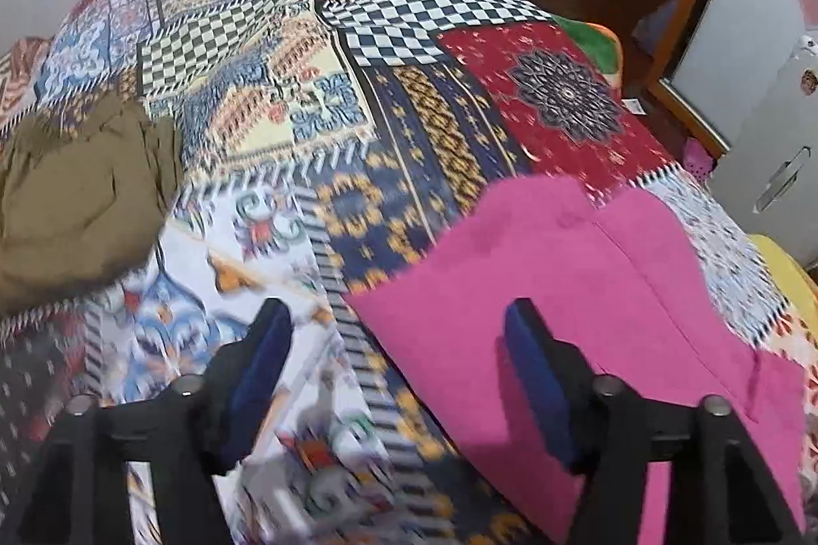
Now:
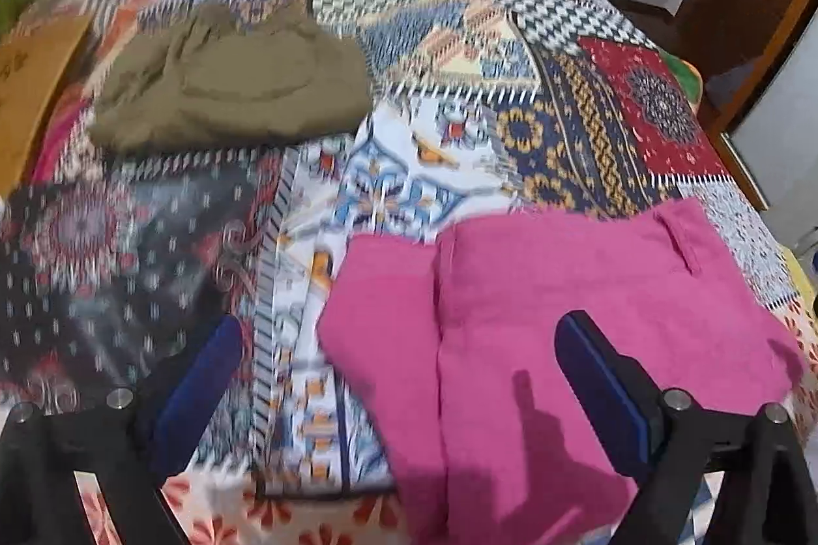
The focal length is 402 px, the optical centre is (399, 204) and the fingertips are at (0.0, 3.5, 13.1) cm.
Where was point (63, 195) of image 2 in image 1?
out of view
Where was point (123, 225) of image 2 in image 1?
out of view
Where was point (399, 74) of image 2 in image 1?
[187, 172]
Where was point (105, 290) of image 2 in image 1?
out of view
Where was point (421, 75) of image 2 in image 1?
[211, 166]
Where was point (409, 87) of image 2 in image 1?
[199, 188]
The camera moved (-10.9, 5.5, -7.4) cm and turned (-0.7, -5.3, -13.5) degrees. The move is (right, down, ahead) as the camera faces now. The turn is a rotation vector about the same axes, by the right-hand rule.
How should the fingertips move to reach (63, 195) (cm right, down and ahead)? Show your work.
Same point in image 1: out of view, so can't triangulate
Estimated depth ≈ 21.3 cm
Right of the camera ≈ -24.1 cm
Down from the camera ≈ -0.6 cm
From the fingertips = (right, down, depth) - fingertips = (-24.1, -0.6, 21.3) - (0.0, 3.5, 13.1) = (-24.1, -4.1, 8.2) cm
Between the fingers? no
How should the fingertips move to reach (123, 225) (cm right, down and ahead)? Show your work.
Same point in image 1: out of view, so can't triangulate
Estimated depth ≈ 21.5 cm
Right of the camera ≈ -17.9 cm
Down from the camera ≈ 1.4 cm
From the fingertips = (right, down, depth) - fingertips = (-17.9, 1.4, 21.5) - (0.0, 3.5, 13.1) = (-17.9, -2.1, 8.4) cm
Between the fingers? no
